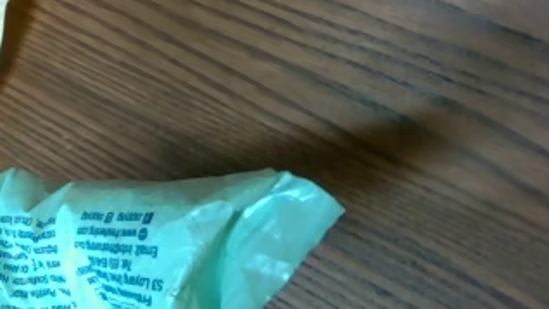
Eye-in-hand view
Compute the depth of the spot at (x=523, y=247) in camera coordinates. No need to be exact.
156 mm
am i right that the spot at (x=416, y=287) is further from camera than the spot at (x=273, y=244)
yes
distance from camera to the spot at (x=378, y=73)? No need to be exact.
164 mm
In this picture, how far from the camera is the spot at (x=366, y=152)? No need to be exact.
168 mm
